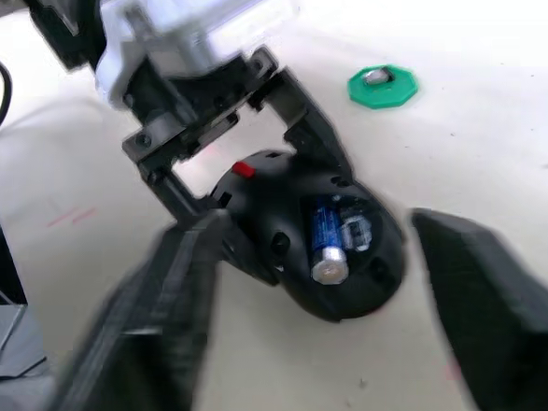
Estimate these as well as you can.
From the viewpoint of this photo, the green disc near column 382, row 85 is 24.6 cm away.
From the surface at column 340, row 260 to the green disc near column 382, row 85 it is 15.4 cm.
The surface at column 180, row 64 is at a depth of 9.6 cm.
